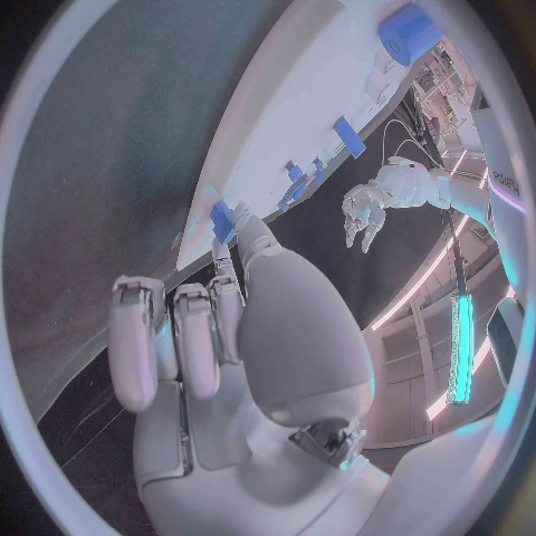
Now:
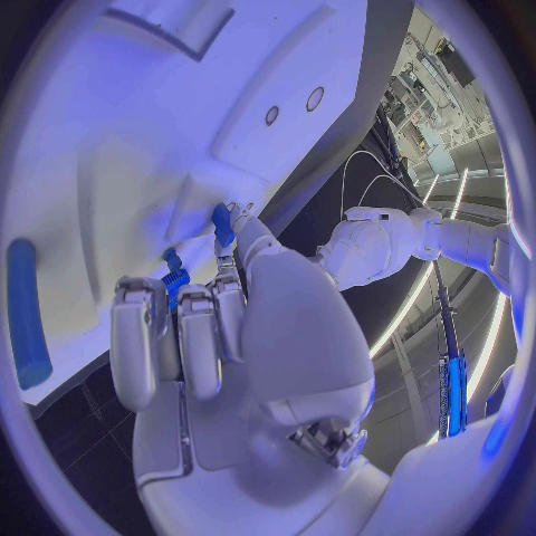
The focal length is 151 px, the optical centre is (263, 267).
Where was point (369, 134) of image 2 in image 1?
[400, 105]
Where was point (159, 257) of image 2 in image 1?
[312, 158]
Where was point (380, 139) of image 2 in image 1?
[408, 109]
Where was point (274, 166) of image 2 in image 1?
[357, 127]
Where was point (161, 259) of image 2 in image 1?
[311, 160]
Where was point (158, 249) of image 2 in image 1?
[316, 153]
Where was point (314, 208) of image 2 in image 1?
[354, 160]
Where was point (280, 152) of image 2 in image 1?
[363, 121]
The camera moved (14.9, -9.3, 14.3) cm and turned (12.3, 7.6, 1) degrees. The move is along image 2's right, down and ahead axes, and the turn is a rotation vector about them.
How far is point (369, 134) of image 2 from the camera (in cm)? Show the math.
Match in image 1: (400, 105)
Lens distortion: too large to triangulate
Depth ≈ 48.6 cm
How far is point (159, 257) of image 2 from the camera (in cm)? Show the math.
Match in image 1: (312, 158)
Lens distortion: too large to triangulate
Depth ≈ 12.3 cm
